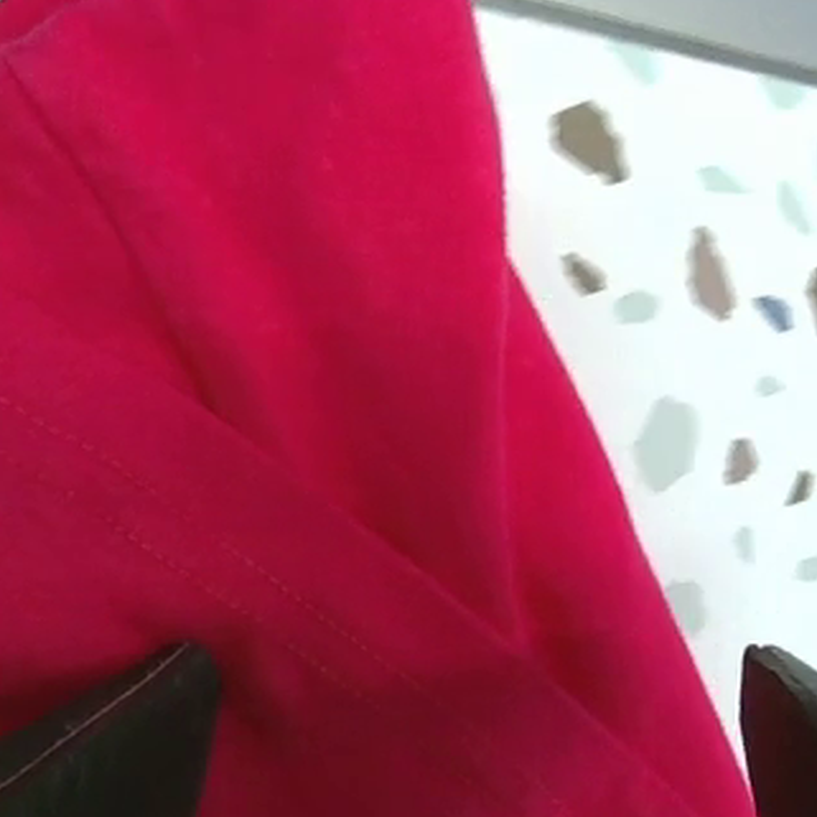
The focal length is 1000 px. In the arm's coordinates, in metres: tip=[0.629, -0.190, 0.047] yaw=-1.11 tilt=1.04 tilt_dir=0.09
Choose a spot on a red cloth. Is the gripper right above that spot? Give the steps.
Red cloth: pixel (123, 344)
Spot straight below the gripper: (444, 659)
Error right in the image ≈ -0.048 m
Error up in the image ≈ 0.046 m
Image right, in the arm's axes = (cos(yaw), sin(yaw)) = (cos(-1.11), sin(-1.11)) = (0.445, -0.896)
Image up, in the arm's axes = (-sin(yaw), cos(yaw)) = (0.896, 0.445)
Move = error right · image right + error up · image up = -0.048 · (0.445, -0.896) + 0.046 · (0.896, 0.445) = (0.020, 0.063) m
Goal = tip + move = (0.629, -0.190) + (0.020, 0.063) = (0.649, -0.127) m
Length of the move = √(0.020² + 0.063²) = 0.066 m
Lined up (within 0.02 m)? 0.066 ≥ 0.02, so no
